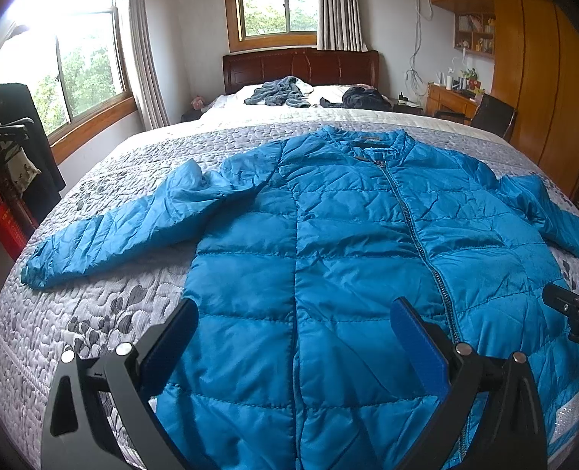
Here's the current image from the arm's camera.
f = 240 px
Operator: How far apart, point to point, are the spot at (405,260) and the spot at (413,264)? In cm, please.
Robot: 0.8 centimeters
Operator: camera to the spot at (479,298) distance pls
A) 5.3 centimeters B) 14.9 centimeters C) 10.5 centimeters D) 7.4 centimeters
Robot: B
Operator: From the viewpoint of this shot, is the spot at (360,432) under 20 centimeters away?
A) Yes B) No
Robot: A
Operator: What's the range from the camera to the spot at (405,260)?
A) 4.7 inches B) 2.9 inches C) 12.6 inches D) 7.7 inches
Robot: D
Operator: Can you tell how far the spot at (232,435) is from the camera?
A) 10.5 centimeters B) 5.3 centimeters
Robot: A
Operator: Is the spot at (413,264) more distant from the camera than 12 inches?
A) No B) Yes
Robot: A
